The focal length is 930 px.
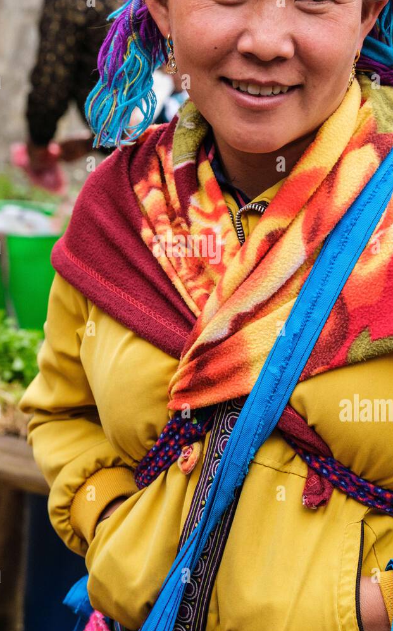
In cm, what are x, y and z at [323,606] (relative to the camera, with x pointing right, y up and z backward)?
(19, -44, -143)

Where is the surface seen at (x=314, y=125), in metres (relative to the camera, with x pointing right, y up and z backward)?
(0.18, 0.30, -1.45)

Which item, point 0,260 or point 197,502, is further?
point 0,260

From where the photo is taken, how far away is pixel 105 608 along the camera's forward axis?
1663 millimetres

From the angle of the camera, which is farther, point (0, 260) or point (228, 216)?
point (0, 260)

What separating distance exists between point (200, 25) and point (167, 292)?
44 cm

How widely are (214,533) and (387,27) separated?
2.95ft

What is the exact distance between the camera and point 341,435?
142cm

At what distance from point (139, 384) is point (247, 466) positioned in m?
0.24

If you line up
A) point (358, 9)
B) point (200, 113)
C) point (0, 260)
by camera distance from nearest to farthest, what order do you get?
1. point (358, 9)
2. point (200, 113)
3. point (0, 260)

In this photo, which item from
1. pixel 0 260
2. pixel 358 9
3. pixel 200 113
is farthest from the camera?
pixel 0 260

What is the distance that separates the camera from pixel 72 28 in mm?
3425

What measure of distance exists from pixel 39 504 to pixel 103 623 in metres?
1.45

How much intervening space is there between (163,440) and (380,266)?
471 mm

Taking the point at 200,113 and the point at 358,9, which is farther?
the point at 200,113

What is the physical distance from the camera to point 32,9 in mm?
8753

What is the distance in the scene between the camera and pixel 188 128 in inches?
66.2

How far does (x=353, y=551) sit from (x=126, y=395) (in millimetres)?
447

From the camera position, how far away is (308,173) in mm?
1459

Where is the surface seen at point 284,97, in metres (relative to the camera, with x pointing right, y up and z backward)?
(0.13, 0.33, -1.40)

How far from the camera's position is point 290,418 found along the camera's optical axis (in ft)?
4.68

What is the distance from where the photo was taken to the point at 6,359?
3331mm

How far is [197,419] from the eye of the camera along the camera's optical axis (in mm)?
1530
